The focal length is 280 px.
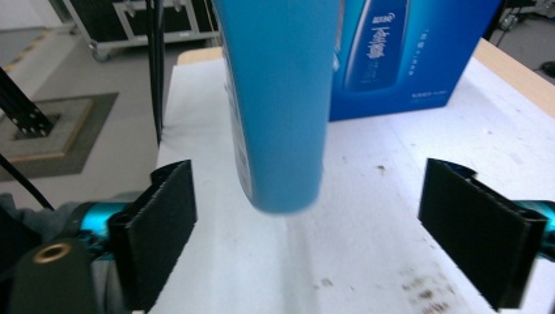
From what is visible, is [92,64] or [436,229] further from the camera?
[92,64]

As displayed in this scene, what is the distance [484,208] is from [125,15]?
7.079ft

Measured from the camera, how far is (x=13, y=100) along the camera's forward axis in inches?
48.93

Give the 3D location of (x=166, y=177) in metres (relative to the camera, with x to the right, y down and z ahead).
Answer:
(-0.033, 0.006, 0.085)

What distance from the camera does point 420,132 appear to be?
0.35 metres

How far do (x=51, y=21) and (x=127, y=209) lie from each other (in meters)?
3.14

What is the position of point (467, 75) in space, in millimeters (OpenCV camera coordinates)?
(288, -124, 424)

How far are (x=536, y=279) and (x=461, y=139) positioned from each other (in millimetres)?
162

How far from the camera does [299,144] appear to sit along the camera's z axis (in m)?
0.13

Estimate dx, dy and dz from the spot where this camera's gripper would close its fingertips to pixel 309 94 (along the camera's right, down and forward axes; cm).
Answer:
(0.4, -3.4, 0.3)

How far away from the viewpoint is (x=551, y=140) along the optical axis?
32.9cm

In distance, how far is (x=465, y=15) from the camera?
0.29m

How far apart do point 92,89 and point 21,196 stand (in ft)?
2.57

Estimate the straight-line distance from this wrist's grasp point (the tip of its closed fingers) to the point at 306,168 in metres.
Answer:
0.03

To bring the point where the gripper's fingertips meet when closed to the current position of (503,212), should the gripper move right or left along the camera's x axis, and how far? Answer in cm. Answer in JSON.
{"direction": "right", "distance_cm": 4.5}

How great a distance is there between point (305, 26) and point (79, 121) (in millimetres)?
1714

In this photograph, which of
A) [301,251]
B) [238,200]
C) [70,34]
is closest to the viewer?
[301,251]

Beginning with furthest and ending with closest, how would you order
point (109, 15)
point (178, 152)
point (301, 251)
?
point (109, 15), point (178, 152), point (301, 251)

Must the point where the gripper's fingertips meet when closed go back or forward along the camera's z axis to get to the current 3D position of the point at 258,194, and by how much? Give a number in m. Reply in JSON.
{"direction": "forward", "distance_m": 0.039}

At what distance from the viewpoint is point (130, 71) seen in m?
1.82

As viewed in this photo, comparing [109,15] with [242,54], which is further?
[109,15]

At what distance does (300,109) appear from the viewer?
0.12 metres

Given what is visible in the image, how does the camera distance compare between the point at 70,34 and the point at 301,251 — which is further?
the point at 70,34

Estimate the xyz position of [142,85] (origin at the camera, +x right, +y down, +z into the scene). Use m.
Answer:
(-0.806, -0.432, 1.698)

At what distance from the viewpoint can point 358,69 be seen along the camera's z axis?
31.8 cm

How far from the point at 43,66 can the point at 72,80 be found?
1.219ft

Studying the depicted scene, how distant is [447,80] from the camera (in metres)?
0.35
